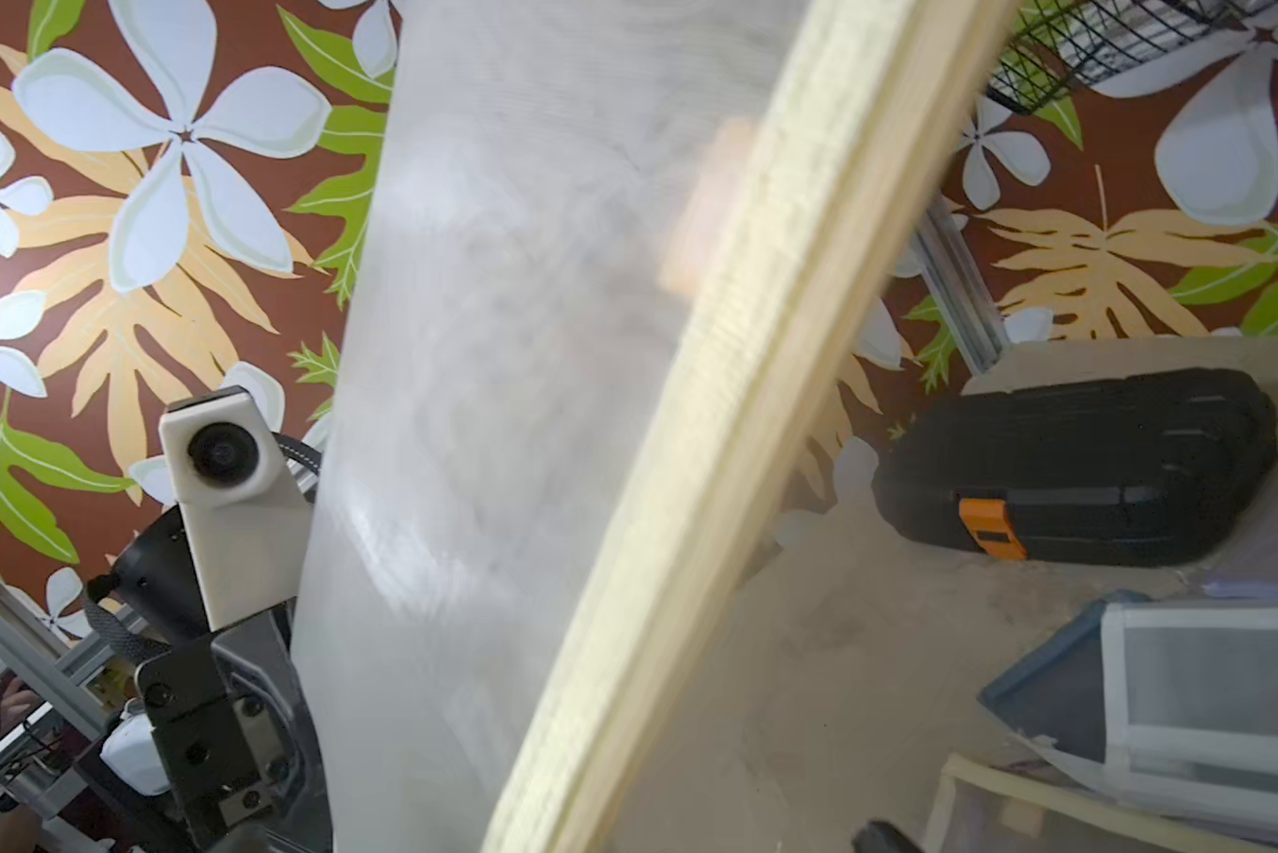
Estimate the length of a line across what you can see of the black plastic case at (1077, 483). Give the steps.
True span ≈ 14.3 cm
Edges: (1066, 384), (1087, 562)
Span in pixels = √((1087 − 1066)² + (562 − 384)²) = 179 px
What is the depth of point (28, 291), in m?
0.58
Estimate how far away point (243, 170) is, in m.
0.60
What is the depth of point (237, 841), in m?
0.09
